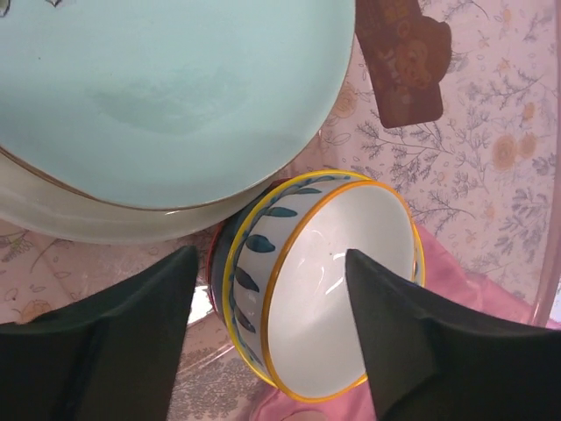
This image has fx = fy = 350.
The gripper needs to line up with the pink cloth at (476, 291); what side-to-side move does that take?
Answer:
8.1 inches to the right.
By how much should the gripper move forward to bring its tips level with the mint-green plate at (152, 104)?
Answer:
About 2.4 inches.
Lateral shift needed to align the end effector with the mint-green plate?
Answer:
2.2 inches to the left.
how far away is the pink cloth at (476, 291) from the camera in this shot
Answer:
About 13.6 inches.
